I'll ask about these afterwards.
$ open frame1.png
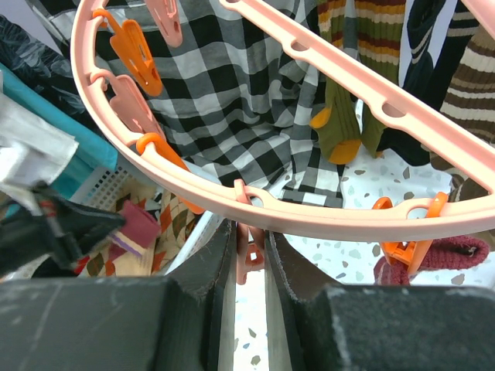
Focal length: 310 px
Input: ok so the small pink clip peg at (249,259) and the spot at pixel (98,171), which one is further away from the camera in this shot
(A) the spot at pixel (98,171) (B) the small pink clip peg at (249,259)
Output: A
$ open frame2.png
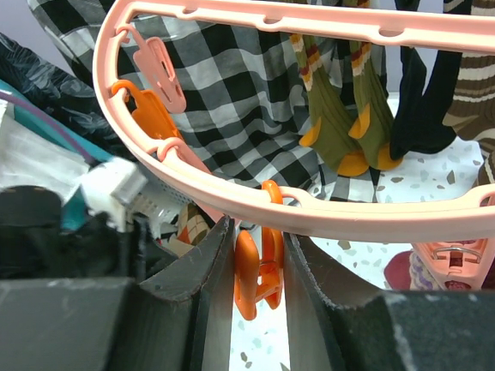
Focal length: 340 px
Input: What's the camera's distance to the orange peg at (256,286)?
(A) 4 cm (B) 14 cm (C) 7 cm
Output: B
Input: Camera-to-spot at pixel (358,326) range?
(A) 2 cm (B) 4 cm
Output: B
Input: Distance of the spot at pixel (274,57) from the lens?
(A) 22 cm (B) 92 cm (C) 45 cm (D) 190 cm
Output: C
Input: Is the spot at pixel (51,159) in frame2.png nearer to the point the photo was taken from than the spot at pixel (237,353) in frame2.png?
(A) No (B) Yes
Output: B
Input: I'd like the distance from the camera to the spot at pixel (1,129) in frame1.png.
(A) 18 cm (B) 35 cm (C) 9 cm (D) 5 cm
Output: B
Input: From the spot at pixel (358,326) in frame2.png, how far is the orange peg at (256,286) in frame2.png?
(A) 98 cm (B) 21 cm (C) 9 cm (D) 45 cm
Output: C
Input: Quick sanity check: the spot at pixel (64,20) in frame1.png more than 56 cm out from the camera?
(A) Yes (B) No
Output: B
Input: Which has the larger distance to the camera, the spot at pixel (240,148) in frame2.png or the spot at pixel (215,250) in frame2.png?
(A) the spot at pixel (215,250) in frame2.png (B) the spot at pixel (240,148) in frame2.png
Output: B
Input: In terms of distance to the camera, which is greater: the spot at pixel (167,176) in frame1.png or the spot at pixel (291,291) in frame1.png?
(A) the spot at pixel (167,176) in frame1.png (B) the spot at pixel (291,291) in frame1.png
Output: A
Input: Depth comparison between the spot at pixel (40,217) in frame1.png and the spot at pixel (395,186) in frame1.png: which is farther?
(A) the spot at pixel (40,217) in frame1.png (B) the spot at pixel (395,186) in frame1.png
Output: B
